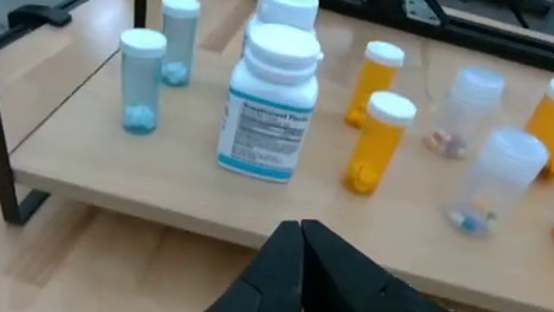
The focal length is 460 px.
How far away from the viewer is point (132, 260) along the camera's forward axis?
0.874ft

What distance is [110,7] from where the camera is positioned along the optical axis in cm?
53.8

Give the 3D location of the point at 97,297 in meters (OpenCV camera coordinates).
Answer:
(-0.098, 0.077, 0.243)

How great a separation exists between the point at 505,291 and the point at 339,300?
21.8 cm

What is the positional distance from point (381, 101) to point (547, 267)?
0.460 ft

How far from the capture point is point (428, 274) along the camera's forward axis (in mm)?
248

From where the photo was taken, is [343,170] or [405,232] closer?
[405,232]

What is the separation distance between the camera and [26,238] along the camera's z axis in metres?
0.261

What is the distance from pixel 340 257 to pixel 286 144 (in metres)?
0.177

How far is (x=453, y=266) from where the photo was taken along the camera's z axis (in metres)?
0.257

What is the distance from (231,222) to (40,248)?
0.116m

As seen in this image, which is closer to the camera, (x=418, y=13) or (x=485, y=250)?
(x=485, y=250)

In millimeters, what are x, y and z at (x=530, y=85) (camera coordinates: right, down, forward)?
(338, -95, 621)

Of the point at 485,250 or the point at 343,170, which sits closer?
the point at 485,250

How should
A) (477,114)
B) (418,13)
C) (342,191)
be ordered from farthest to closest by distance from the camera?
(418,13) → (477,114) → (342,191)

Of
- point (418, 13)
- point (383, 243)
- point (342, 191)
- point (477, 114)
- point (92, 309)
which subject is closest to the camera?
point (92, 309)

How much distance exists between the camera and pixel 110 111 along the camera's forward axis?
300 millimetres

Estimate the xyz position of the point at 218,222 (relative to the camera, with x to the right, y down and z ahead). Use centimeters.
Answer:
(-3.2, 3.6, 24.4)

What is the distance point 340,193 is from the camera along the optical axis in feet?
0.936

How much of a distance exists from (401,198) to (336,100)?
11.4cm

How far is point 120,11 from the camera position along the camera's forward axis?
0.537 meters

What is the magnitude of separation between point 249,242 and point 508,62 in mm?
578

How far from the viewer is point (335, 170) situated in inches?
11.88
